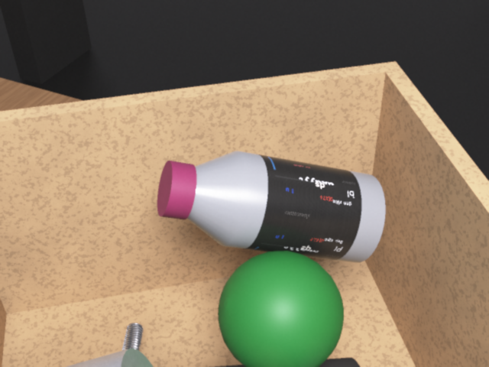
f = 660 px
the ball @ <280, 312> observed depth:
32 centimetres.
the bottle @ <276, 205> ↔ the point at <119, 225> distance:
16 centimetres.
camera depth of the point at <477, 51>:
219 centimetres.
